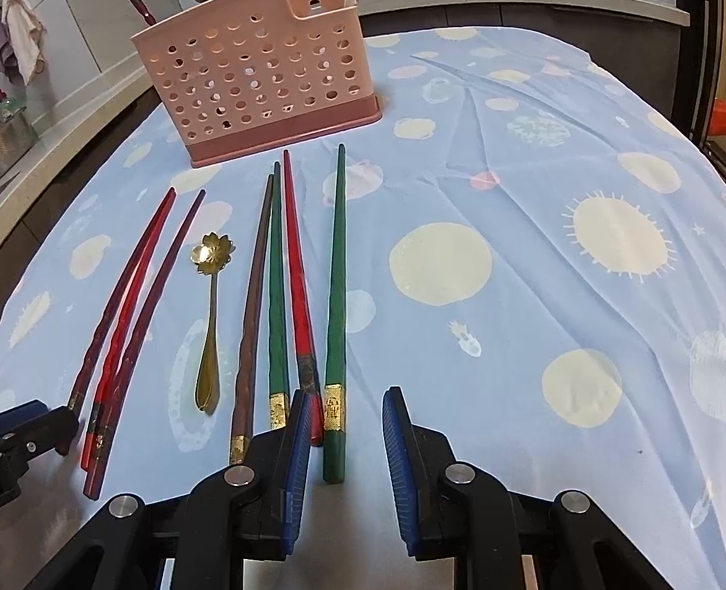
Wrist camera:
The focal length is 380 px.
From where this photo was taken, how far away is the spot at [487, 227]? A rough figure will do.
8 in
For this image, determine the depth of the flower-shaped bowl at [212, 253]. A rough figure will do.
9 in
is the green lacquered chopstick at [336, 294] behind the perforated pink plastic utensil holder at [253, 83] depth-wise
no
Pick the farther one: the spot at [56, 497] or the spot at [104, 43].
the spot at [104, 43]
